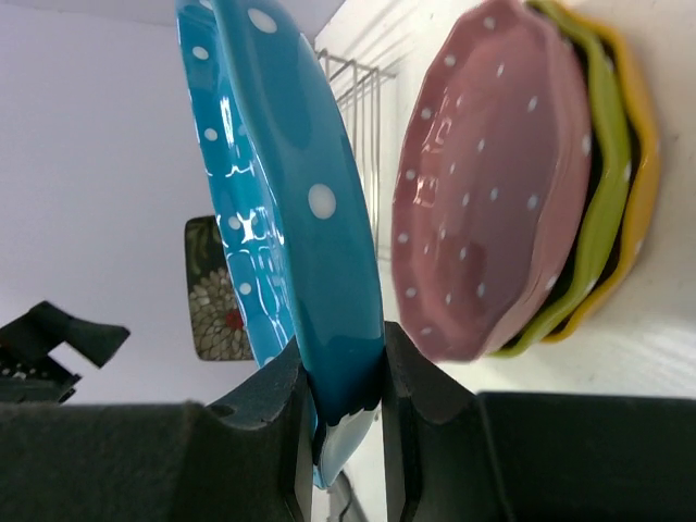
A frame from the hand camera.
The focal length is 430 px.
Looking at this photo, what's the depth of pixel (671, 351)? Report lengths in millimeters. around 185 millimeters
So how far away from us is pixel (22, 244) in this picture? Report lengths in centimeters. around 68.7 centimeters
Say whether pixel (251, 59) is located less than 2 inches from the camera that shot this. nope
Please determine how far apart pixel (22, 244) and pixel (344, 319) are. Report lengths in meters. around 0.793 meters
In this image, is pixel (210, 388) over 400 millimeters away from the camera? yep
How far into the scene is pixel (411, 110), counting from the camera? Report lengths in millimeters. around 406 millimeters
